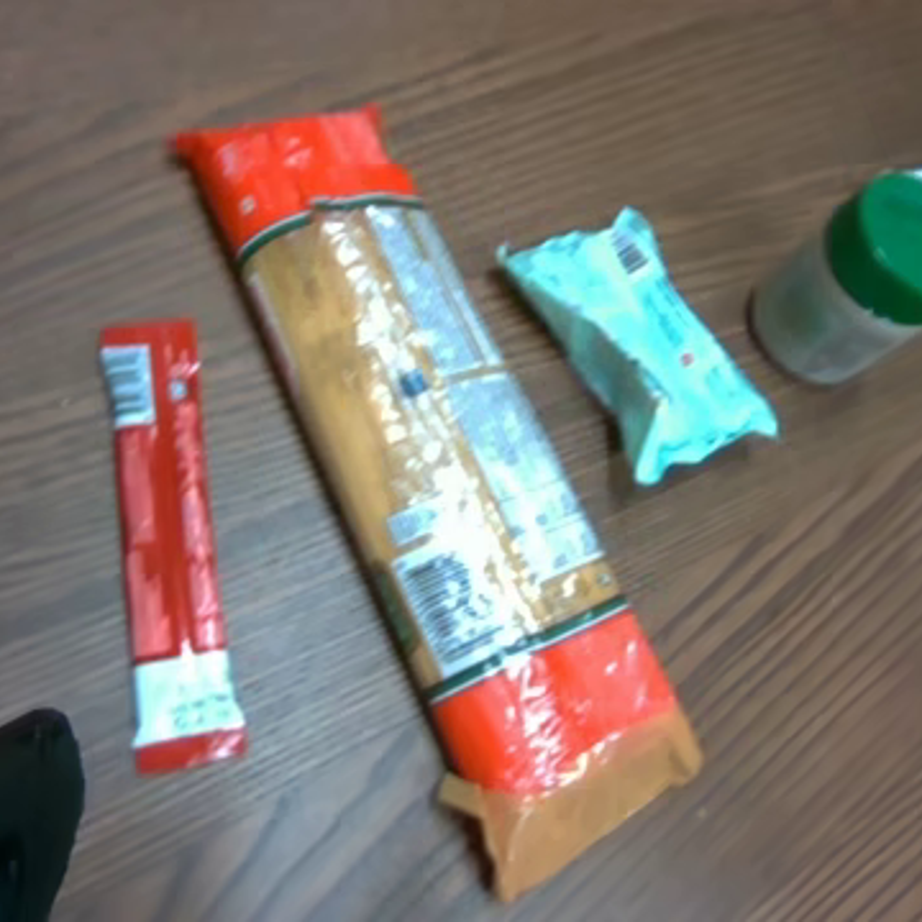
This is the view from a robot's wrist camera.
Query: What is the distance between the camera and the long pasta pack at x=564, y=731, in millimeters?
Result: 279mm
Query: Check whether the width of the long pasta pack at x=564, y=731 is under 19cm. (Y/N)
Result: Y
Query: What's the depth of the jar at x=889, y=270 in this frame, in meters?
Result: 0.343m
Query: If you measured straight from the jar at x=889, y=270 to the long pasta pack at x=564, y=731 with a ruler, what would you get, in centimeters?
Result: 22.9cm
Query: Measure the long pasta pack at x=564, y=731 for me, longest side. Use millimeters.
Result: 295mm
